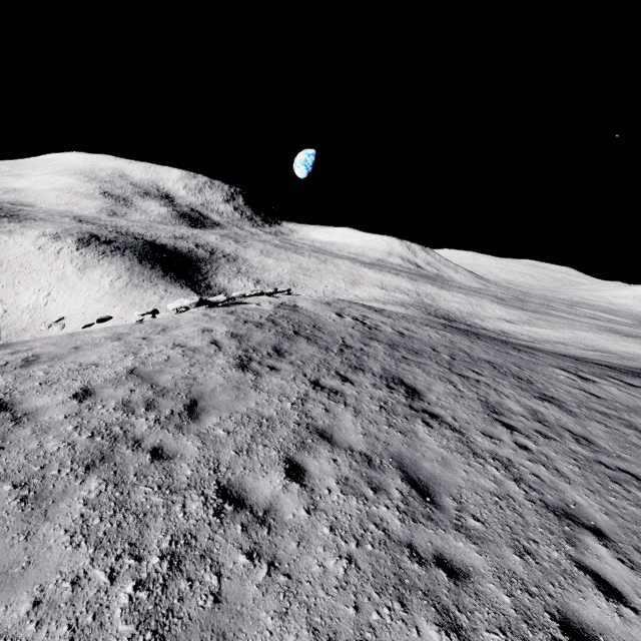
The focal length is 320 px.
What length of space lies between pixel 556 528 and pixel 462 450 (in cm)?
183

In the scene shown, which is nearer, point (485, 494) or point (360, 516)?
point (360, 516)

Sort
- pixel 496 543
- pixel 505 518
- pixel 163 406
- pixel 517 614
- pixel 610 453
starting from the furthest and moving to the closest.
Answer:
pixel 610 453 > pixel 163 406 > pixel 505 518 > pixel 496 543 > pixel 517 614

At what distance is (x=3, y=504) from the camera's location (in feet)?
11.5

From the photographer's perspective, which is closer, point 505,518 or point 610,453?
point 505,518

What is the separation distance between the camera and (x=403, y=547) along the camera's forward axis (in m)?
3.94

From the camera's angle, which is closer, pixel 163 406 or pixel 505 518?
pixel 505 518

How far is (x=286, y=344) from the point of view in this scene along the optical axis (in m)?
10.9

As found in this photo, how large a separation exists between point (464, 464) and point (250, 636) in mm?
4525

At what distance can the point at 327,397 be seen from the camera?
24.7 feet

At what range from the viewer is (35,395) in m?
5.58

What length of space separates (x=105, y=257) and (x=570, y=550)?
80210mm

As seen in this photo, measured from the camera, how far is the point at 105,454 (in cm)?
451

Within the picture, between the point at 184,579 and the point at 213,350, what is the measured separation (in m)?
6.43

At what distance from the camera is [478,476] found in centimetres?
564

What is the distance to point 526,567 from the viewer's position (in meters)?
4.00

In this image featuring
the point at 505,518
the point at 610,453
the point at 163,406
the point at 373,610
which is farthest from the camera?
the point at 610,453

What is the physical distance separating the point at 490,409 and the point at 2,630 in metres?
9.41

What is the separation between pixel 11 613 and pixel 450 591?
4.09 meters

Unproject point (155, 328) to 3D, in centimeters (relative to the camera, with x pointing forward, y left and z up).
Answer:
(1105, 568, -26)

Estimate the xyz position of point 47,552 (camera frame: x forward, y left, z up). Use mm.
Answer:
(3131, 2666, -2265)

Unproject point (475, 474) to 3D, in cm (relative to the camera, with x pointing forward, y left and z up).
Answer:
(569, -275, -273)

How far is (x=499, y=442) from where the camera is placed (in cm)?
700
